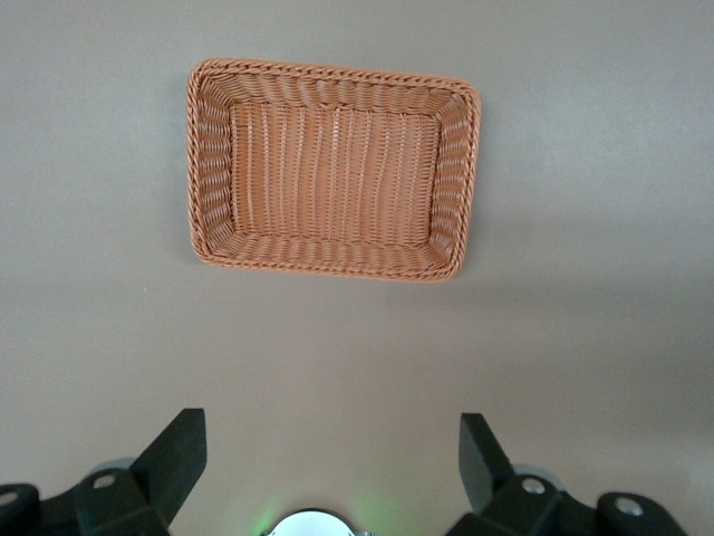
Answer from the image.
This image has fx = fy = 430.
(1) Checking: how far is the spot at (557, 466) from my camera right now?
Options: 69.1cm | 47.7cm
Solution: 69.1cm
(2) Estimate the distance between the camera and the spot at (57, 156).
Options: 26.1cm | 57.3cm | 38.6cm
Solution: 57.3cm
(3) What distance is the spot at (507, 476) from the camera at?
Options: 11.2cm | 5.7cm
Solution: 11.2cm
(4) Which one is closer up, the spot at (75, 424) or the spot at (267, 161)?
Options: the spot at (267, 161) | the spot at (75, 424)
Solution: the spot at (267, 161)
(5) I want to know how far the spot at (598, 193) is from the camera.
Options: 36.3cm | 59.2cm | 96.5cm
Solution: 59.2cm
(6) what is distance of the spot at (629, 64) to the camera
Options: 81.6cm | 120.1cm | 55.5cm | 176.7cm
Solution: 55.5cm
